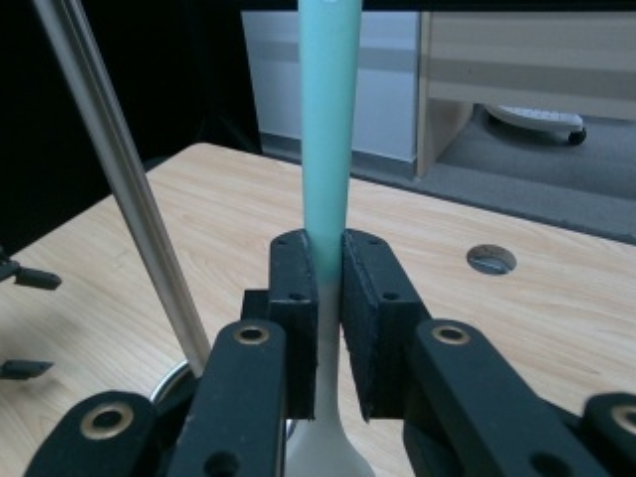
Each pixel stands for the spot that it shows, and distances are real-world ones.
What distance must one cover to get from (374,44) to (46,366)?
4.655 ft

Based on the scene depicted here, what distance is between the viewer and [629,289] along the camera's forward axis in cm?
43.1

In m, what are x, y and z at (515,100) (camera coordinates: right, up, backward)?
(0.609, 0.428, -1.378)

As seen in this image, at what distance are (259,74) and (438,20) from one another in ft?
2.564

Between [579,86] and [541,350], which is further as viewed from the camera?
[579,86]

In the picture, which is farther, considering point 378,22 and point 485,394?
point 378,22

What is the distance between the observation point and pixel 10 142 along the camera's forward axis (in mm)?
1289

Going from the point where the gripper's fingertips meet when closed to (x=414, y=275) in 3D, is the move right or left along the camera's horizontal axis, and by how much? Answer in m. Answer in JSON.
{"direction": "right", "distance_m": 0.101}

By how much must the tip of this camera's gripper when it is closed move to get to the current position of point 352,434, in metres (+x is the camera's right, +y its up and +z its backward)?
(0.026, -0.147, -0.228)

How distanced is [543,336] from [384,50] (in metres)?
1.298

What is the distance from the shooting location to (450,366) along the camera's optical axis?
0.209ft

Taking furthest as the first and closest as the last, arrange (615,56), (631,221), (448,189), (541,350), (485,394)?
1. (448,189)
2. (631,221)
3. (615,56)
4. (541,350)
5. (485,394)

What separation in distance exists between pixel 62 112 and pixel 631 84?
1.703 meters

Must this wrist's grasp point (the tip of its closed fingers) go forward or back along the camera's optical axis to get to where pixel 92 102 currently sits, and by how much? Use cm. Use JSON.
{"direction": "forward", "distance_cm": 7.3}

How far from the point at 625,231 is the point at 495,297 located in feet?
3.854

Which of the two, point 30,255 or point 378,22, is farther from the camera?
point 378,22

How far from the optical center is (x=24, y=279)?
41.1 cm

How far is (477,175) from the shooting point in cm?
166.5

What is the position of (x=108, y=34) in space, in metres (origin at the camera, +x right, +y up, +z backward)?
(-0.734, 0.713, -1.454)

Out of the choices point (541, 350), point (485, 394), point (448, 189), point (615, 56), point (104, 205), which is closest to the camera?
point (485, 394)

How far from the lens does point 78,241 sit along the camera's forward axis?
0.582m

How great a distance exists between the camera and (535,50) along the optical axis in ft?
4.170

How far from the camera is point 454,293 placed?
447 millimetres

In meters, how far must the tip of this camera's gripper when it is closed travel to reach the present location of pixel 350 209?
0.468

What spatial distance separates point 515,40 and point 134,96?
52.68 inches

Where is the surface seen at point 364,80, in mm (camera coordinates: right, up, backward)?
(166, 573, -1580)

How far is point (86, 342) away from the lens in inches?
17.20
